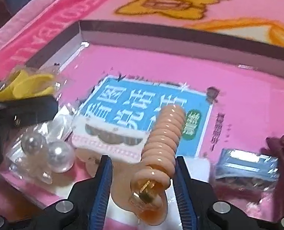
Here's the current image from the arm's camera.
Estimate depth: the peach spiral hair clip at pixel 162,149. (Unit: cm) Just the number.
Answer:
11.8
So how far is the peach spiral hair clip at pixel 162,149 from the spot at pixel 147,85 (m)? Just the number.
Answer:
0.134
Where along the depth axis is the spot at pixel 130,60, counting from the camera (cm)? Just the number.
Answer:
28.0
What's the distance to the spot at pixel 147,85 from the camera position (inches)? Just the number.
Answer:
9.6
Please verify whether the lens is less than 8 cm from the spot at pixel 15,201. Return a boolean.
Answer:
false
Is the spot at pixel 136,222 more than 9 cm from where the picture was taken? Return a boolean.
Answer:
true
